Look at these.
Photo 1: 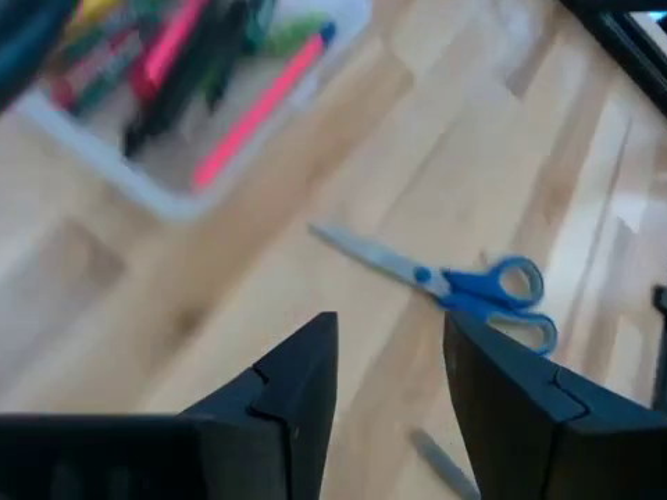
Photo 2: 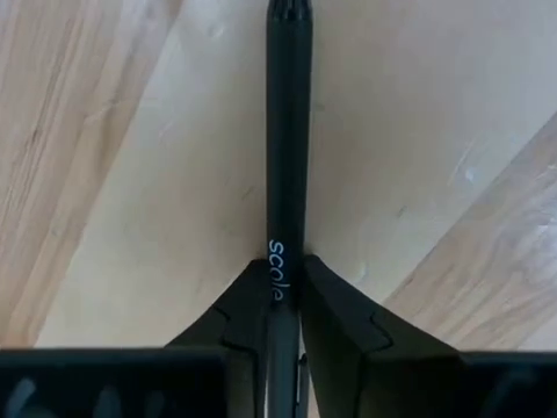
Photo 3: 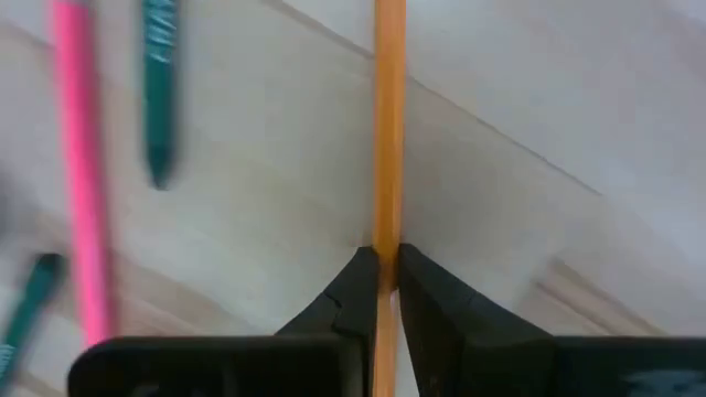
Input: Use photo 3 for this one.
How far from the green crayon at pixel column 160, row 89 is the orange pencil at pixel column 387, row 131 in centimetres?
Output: 5.5 cm
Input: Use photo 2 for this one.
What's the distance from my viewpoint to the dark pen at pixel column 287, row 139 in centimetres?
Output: 8.2 cm
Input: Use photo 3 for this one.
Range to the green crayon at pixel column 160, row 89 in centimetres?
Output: 8.5 cm
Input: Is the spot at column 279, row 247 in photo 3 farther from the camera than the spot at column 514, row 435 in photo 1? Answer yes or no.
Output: yes
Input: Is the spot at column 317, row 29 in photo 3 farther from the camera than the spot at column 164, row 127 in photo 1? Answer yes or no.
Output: no
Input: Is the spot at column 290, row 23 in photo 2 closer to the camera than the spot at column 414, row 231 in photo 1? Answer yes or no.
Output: yes
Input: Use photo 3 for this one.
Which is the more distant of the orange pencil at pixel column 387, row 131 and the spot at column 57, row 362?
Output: the spot at column 57, row 362
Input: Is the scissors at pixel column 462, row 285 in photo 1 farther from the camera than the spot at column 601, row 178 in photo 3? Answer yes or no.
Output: yes
